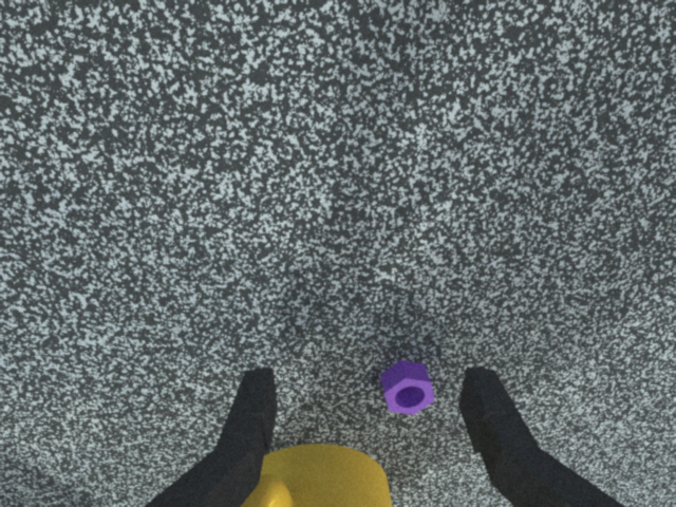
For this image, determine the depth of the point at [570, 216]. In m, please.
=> 0.13 meters.
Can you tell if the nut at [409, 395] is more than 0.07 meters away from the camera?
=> Yes.
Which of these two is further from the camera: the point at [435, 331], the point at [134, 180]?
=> The point at [435, 331].
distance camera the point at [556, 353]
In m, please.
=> 0.16 meters.
